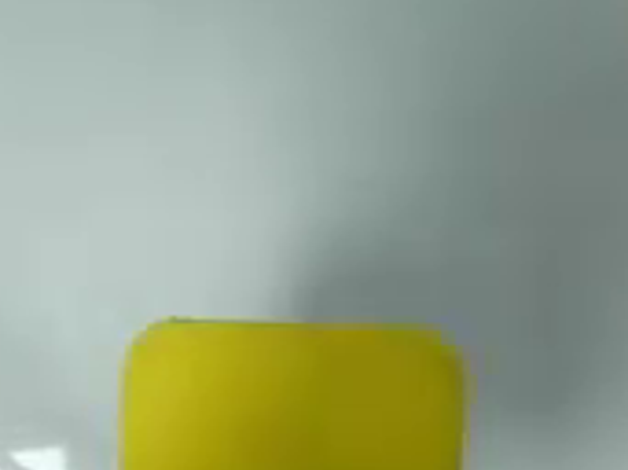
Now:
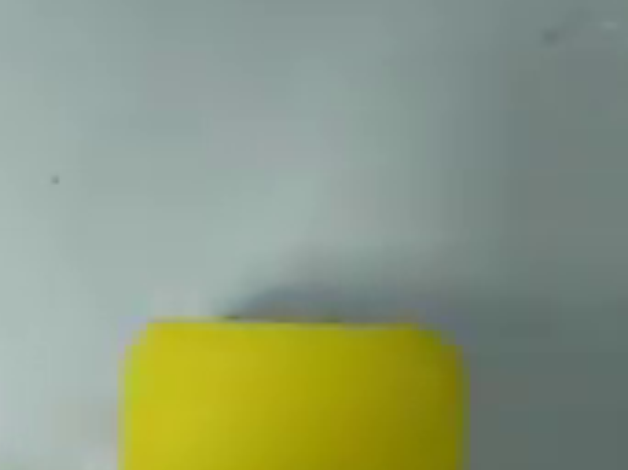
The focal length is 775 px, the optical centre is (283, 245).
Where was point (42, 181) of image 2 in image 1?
out of view
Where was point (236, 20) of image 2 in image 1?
out of view
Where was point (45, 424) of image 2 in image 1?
out of view
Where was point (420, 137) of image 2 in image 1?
out of view
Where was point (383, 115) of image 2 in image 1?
out of view
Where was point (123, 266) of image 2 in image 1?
out of view
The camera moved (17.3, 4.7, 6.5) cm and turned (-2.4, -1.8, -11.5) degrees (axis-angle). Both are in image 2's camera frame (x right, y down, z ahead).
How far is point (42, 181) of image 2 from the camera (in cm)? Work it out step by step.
In image 1: out of view, so can't triangulate
Estimated depth ≈ 15.5 cm
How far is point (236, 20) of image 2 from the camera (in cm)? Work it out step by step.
In image 1: out of view, so can't triangulate
Estimated depth ≈ 16.2 cm
